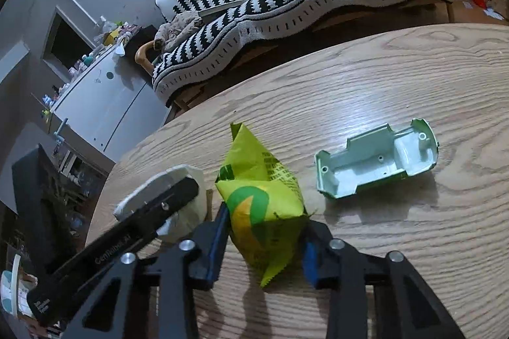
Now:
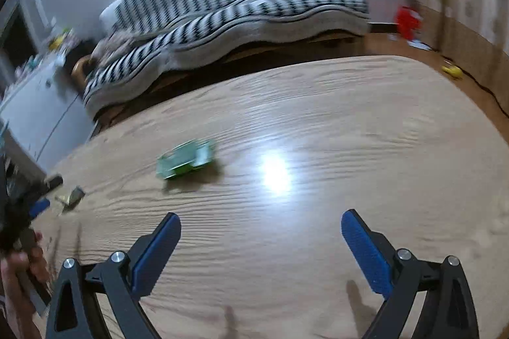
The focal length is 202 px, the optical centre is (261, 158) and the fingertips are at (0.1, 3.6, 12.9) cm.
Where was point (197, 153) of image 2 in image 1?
[397, 146]
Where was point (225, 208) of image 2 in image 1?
[455, 251]
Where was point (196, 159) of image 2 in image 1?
[405, 159]
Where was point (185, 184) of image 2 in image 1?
[367, 206]
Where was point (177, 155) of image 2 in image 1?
[350, 151]
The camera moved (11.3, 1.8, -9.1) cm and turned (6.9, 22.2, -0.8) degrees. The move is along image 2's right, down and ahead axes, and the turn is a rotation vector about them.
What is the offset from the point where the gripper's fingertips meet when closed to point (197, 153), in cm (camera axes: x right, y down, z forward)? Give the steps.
Same point in image 1: (397, 146)
Lens distortion: too large to triangulate
Estimated depth ~ 22.0 cm
Right of the camera ~ -7.2 cm
Down from the camera ~ -0.6 cm
From the fingertips = (right, down, depth) - fingertips = (-7.2, -0.6, 22.0) - (0.1, 3.6, 12.9) = (-7.3, -4.2, 9.1) cm
Between the fingers? no
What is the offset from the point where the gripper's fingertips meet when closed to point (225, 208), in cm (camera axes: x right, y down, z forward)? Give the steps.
Same point in image 1: (455, 251)
Lens distortion: too large to triangulate
Estimated depth ~ 19.4 cm
Right of the camera ~ -3.6 cm
Down from the camera ~ 5.0 cm
From the fingertips = (right, down, depth) - fingertips = (-3.6, 5.0, 19.4) - (0.1, 3.6, 12.9) = (-3.7, 1.4, 6.5) cm
Between the fingers? no
